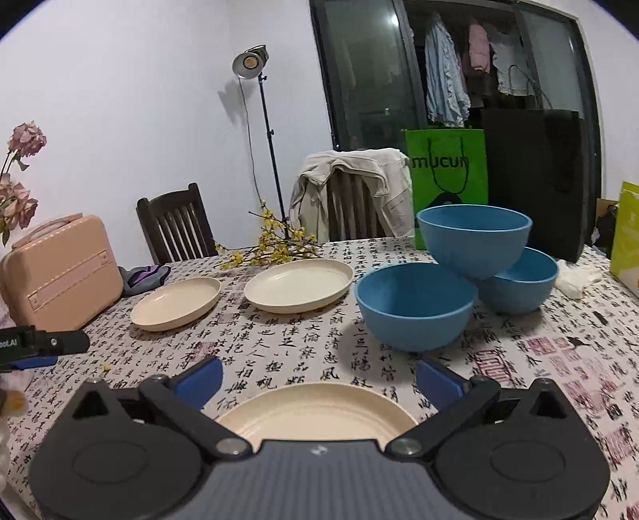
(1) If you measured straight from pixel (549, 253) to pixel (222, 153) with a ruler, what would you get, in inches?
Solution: about 67.1 inches
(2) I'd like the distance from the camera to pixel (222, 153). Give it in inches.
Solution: about 62.6 inches
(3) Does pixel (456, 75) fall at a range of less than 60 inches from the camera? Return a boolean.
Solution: false
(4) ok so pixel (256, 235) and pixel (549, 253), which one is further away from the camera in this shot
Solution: pixel (256, 235)
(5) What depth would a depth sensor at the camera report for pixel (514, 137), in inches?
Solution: about 19.6 inches
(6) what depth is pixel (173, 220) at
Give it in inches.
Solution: about 43.6 inches
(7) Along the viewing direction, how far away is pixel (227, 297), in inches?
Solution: about 22.8 inches
